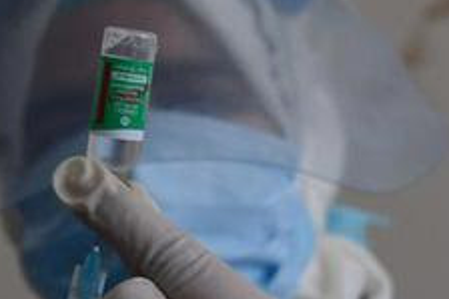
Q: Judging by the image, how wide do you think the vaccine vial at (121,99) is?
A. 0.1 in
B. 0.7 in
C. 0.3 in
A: B.
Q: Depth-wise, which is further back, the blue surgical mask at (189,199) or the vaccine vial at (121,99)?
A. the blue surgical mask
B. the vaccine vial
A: A.
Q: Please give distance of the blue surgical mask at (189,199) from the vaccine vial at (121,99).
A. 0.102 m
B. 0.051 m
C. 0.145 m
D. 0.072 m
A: C.
